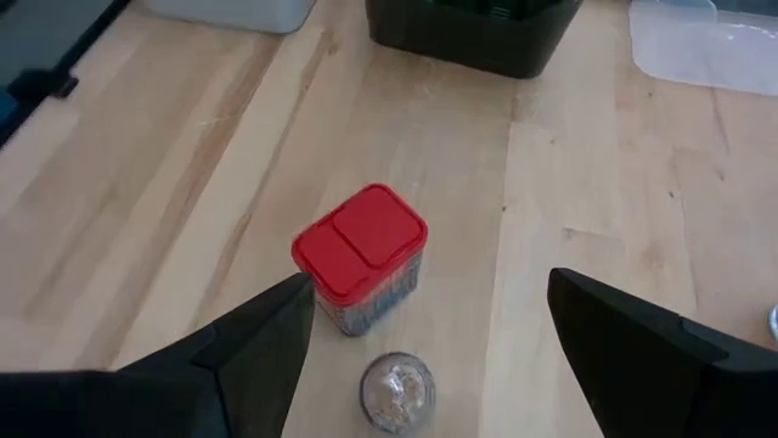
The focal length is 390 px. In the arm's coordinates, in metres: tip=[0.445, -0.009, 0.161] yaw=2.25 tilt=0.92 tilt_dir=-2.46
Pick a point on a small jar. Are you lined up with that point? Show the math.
Small jar: at (398, 392)
Going straight down, the gripper lands at: (411, 367)
Gap right in the picture ~ -0.007 m
Gap up in the picture ~ -0.011 m
Picture right, in the arm's axes = (cos(yaw), sin(yaw)) = (cos(2.25), sin(2.25)) = (-0.628, 0.778)
Picture up, in the arm's axes = (-sin(yaw), cos(yaw)) = (-0.778, -0.628)
Move = gap right * picture right + gap up * picture up = -0.007 * (-0.628, 0.778) + (-0.011) * (-0.778, -0.628) = (0.013, 0.001) m
Target = tip + move = (0.445, -0.009) + (0.013, 0.001) = (0.458, -0.008) m
Length of the move = sqrt(0.013**2 + 0.001**2) = 0.013 m
Lined up (within 0.02 m)? 0.013 < 0.02, so yes
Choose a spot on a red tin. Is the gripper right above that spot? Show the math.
Red tin: at (360, 257)
Going straight down, the gripper lands at: (411, 367)
Gap right in the picture ~ -0.026 m
Gap up in the picture ~ 0.048 m
Picture right, in the arm's axes = (cos(yaw), sin(yaw)) = (cos(2.25), sin(2.25)) = (-0.628, 0.778)
Picture up, in the arm's axes = (-sin(yaw), cos(yaw)) = (-0.778, -0.628)
Move = gap right * picture right + gap up * picture up = -0.026 * (-0.628, 0.778) + 0.048 * (-0.778, -0.628) = (-0.021, -0.050) m
Target = tip + move = (0.445, -0.009) + (-0.021, -0.050) = (0.424, -0.059) m
Length of the move = sqrt((-0.021)**2 + (-0.050)**2) = 0.054 m
Lined up (within 0.02 m)? 0.054 >= 0.02, so no
